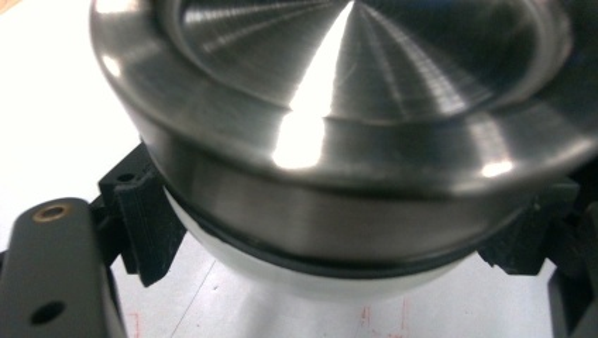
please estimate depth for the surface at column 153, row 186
Looks like 3.1 in.
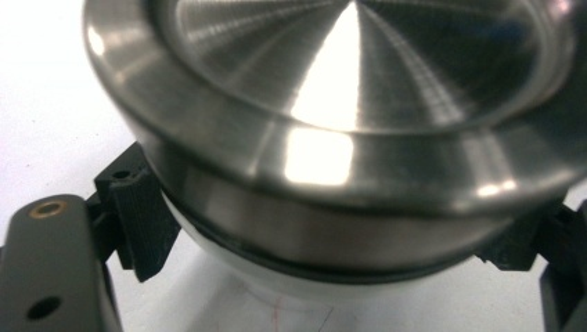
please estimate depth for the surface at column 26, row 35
Looks like 7.2 in.
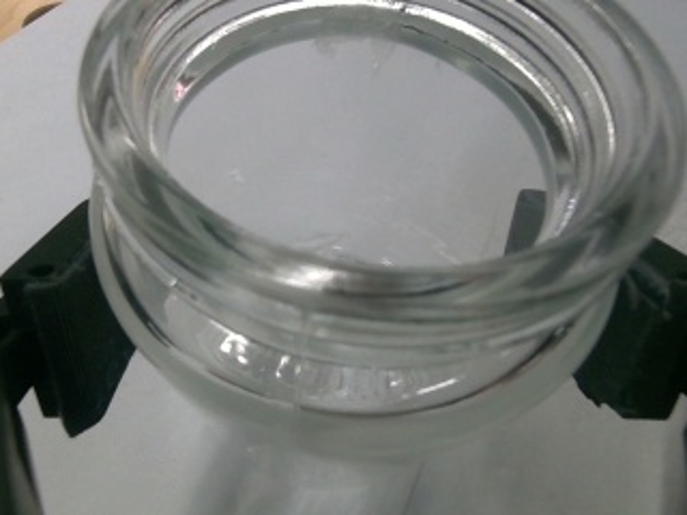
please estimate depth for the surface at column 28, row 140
Looks like 8.6 in.
